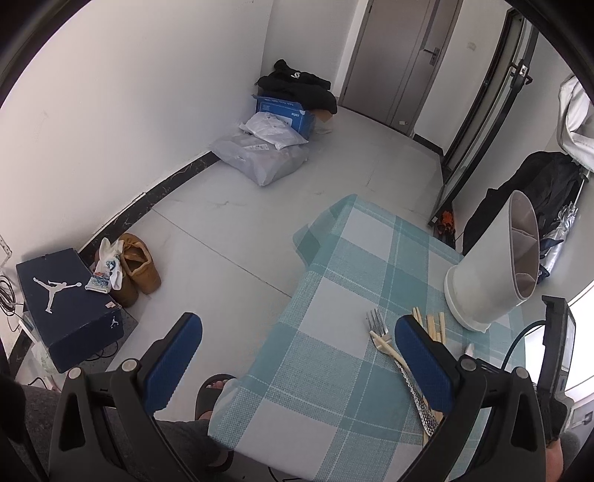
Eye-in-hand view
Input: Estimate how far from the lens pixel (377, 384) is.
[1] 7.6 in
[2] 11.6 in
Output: [1]
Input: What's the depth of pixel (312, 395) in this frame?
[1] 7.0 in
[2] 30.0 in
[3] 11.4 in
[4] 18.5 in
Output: [1]
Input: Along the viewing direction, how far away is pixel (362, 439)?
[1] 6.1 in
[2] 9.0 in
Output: [1]
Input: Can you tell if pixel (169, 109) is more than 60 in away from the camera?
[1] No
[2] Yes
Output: [1]
